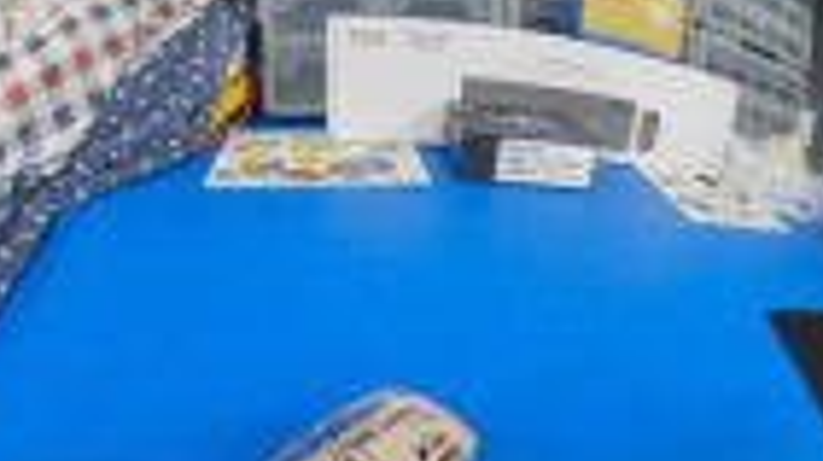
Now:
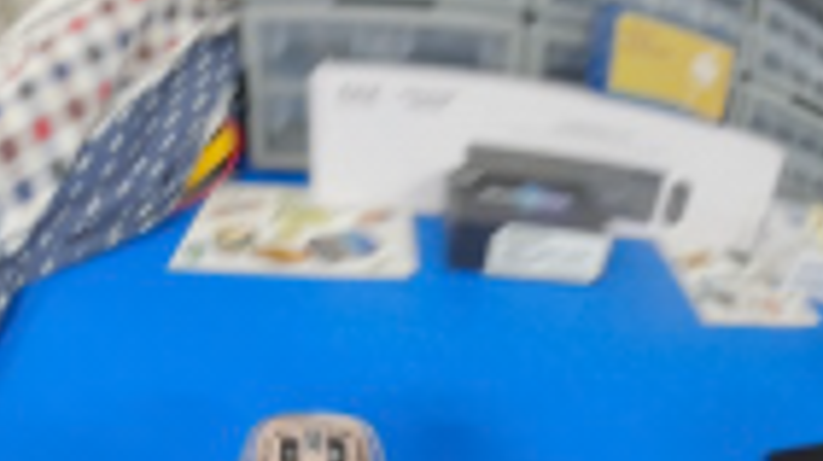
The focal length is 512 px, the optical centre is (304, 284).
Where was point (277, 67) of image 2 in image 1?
[288, 21]
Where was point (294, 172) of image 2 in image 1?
[304, 117]
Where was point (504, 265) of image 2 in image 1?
[509, 172]
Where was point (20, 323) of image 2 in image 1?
[57, 241]
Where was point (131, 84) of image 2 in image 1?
[159, 30]
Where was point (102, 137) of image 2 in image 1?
[136, 72]
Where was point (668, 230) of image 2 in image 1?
[643, 155]
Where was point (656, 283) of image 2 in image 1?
[639, 193]
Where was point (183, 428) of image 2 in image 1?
[247, 299]
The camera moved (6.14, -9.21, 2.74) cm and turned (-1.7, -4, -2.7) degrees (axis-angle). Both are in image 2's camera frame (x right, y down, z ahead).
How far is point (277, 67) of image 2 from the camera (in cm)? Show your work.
Same point in image 1: (288, 21)
Lens distortion: too large to triangulate
Estimated depth: about 49.9 cm
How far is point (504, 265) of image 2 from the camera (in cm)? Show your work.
Same point in image 1: (509, 172)
Lens distortion: too large to triangulate
Estimated depth: about 41.0 cm
